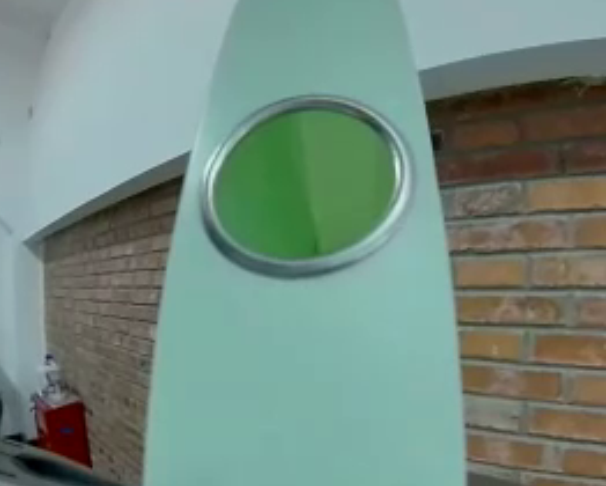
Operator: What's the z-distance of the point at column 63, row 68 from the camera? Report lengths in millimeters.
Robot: 1704 millimeters.
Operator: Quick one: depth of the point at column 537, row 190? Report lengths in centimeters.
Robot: 47.5 centimeters.
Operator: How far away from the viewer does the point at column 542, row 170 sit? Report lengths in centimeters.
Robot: 47.4 centimeters.
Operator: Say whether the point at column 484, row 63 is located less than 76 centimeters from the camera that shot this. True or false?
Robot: True.
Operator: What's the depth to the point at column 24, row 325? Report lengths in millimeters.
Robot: 1937 millimeters.
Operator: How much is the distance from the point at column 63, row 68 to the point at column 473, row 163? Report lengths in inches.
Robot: 85.4 inches.
